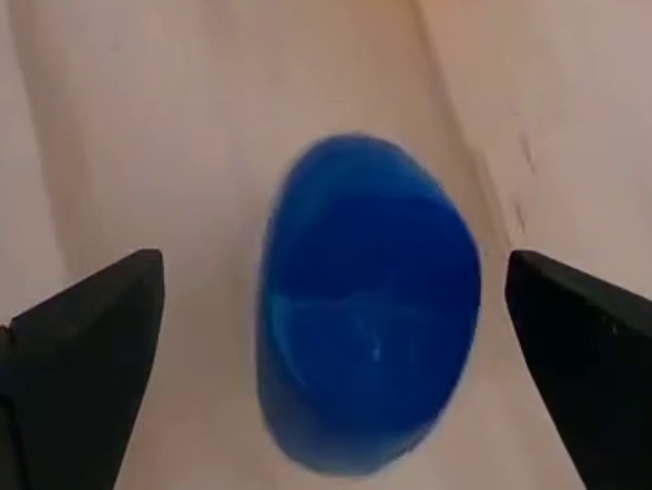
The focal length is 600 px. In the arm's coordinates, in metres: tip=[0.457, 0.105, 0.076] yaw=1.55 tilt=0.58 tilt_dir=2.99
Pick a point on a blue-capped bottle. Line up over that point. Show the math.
Blue-capped bottle: pixel (369, 297)
Where the gripper would land: (344, 270)
Gap right in the picture ~ 0.003 m
Gap up in the picture ~ -0.004 m
Picture right, in the arm's axes = (cos(yaw), sin(yaw)) = (cos(1.55), sin(1.55)) = (0.021, 1.000)
Picture up, in the arm's axes = (-sin(yaw), cos(yaw)) = (-1.000, 0.021)
Move = gap right * picture right + gap up * picture up = 0.003 * (0.021, 1.000) + (-0.004) * (-1.000, 0.021) = (0.004, 0.003) m
New position = tip + move = (0.457, 0.105) + (0.004, 0.003) = (0.461, 0.108) m
Distance to move = sqrt(0.004**2 + 0.003**2) = 0.005 m
Lined up already (within 0.02 m)? 0.005 < 0.02, so yes
